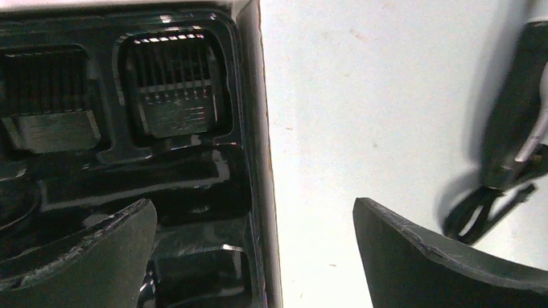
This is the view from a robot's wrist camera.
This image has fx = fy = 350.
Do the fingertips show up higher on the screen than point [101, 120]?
No.
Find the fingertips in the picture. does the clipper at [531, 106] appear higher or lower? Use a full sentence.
The clipper at [531, 106] is higher in the picture.
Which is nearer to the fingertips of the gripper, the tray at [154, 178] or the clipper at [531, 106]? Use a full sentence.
Weighing the tray at [154, 178] against the clipper at [531, 106], the one closer to the hand is the tray.
